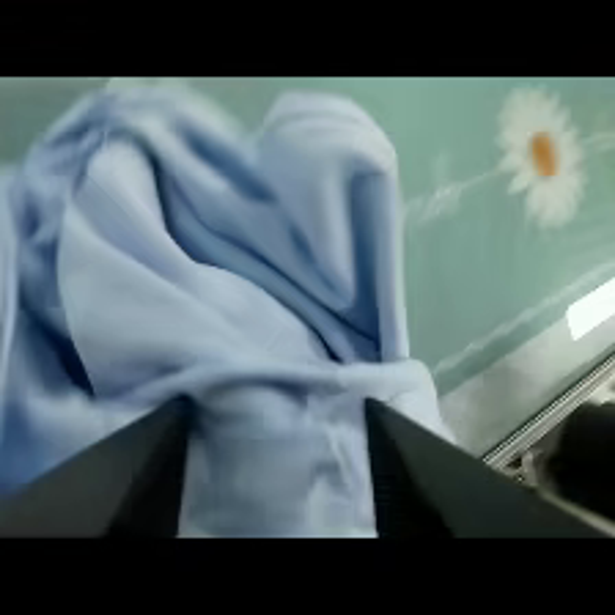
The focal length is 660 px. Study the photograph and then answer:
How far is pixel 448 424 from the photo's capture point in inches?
17.63

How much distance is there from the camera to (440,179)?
0.46m

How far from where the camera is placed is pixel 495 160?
0.50 m

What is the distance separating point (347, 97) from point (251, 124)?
0.08m

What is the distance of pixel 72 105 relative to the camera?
0.30 m

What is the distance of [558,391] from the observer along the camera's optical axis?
527mm

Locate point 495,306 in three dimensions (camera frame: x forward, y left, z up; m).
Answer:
(0.490, -0.155, 0.009)

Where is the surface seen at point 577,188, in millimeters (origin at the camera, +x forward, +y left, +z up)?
(573, -253, 113)

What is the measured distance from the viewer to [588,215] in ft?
1.90

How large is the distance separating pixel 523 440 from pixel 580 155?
0.888 feet

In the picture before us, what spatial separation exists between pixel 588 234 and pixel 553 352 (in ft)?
0.41

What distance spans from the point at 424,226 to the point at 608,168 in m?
0.26

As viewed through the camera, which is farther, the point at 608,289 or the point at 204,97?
the point at 608,289

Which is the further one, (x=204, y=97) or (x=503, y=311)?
(x=503, y=311)

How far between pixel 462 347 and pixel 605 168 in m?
0.27

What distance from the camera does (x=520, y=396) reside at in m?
0.50

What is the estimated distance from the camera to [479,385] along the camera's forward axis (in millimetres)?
470

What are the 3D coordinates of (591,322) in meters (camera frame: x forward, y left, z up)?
(0.568, -0.263, -0.004)

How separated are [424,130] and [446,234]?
0.07m

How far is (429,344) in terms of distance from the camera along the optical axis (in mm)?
442

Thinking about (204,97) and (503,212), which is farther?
(503,212)
